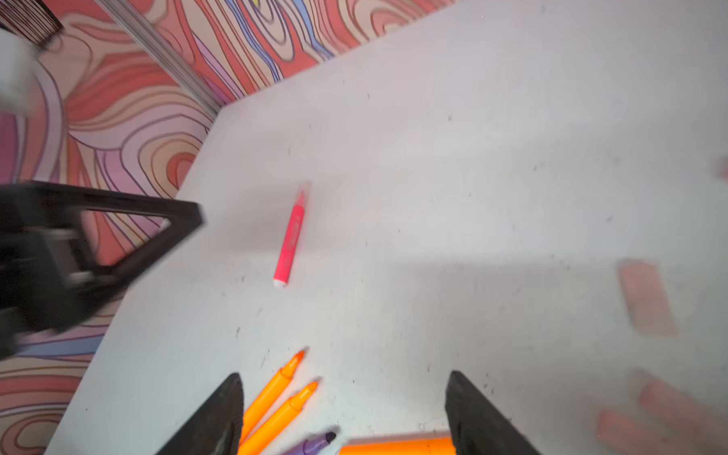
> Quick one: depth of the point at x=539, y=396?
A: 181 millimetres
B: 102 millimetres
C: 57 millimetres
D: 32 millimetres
A: 181 millimetres
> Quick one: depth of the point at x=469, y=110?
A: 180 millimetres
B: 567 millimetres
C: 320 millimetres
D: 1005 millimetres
C: 320 millimetres
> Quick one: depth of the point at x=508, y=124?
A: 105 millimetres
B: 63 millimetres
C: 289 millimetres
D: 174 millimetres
C: 289 millimetres
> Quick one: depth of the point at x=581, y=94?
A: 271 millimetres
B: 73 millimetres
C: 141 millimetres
A: 271 millimetres
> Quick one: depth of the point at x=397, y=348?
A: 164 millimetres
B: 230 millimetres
B: 230 millimetres
